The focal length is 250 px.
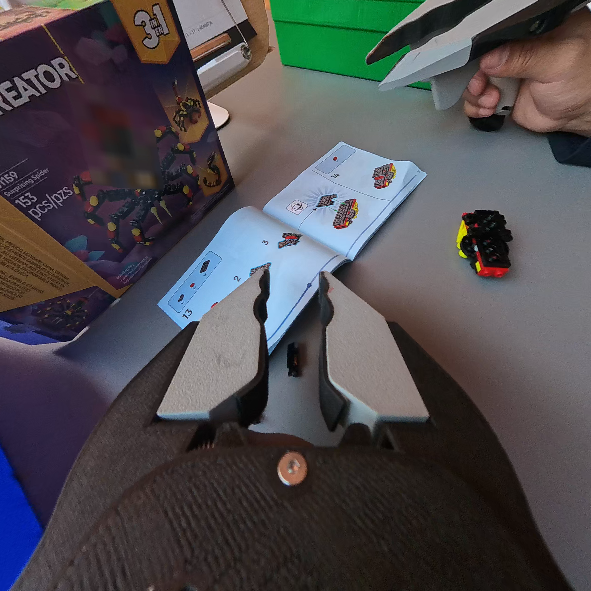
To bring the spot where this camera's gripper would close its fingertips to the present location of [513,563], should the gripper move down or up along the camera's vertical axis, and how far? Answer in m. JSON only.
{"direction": "down", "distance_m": 0.057}

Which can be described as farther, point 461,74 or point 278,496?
point 461,74

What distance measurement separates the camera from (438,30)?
8.43 inches

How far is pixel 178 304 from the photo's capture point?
194mm

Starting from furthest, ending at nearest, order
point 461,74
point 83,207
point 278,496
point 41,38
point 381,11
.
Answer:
point 381,11 → point 461,74 → point 83,207 → point 41,38 → point 278,496

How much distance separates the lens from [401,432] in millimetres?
60

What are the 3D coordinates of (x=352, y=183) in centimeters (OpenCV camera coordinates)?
(5.7, -11.2, 24.8)

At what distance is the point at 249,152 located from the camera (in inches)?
11.47

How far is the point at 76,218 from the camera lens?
0.512 ft

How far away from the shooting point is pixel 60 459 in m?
0.153

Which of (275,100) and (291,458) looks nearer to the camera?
(291,458)

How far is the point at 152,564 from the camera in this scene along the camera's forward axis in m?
0.039

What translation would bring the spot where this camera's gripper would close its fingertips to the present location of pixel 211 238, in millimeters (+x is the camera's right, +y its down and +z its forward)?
(-78, -38, 79)

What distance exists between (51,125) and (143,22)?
7.9cm

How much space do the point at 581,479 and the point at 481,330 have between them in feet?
0.278

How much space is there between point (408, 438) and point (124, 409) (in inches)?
2.82

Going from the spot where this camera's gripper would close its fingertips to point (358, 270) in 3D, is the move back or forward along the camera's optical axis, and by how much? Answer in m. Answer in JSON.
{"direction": "forward", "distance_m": 0.049}

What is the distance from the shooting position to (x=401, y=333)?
0.290 ft

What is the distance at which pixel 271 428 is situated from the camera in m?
0.151

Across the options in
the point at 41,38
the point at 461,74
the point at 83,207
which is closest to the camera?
the point at 41,38

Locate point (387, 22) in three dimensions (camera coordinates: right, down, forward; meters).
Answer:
(0.107, -0.320, 0.291)

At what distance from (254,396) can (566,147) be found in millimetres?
363

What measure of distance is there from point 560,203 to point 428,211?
110 millimetres

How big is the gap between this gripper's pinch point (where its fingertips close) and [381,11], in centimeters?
35.4

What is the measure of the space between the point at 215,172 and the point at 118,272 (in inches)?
4.82

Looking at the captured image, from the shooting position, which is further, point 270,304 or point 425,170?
point 425,170

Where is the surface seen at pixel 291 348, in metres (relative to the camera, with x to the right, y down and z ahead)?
(-0.003, 0.036, 0.169)
